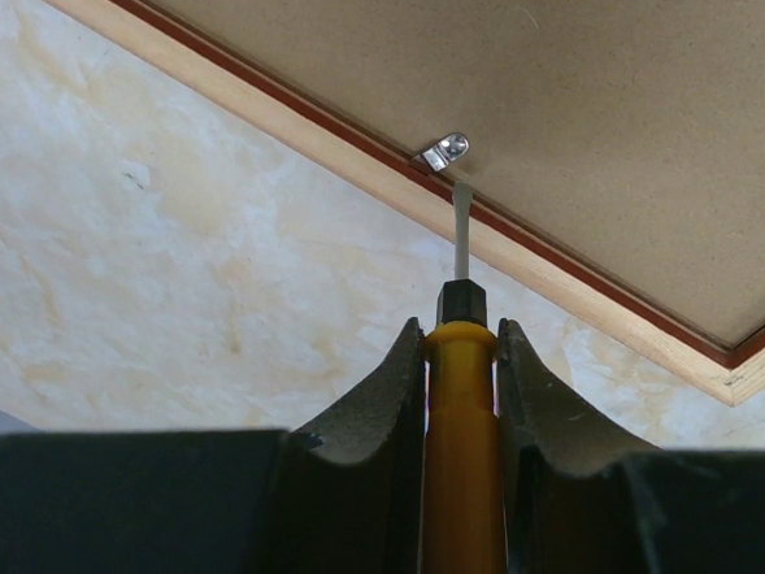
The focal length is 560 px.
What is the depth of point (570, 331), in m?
0.23
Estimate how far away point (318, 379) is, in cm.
30.0
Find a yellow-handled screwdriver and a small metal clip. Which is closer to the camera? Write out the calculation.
Yellow-handled screwdriver: pixel (463, 444), depth ≈ 10.5 cm
Small metal clip: pixel (442, 151), depth ≈ 18.4 cm
Comparison: 10.5 < 18.4
Answer: yellow-handled screwdriver
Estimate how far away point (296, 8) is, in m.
0.17
